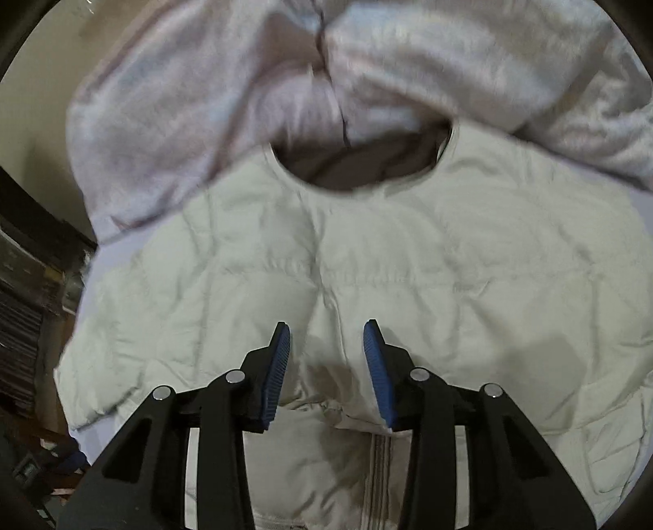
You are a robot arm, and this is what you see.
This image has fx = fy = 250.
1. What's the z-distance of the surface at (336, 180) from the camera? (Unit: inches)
Approx. 8.6 in.
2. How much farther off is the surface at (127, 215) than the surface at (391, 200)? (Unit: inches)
Approx. 4.9 in.
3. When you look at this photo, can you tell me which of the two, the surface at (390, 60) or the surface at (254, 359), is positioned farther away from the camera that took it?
The surface at (390, 60).
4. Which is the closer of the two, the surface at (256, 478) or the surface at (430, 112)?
The surface at (256, 478).
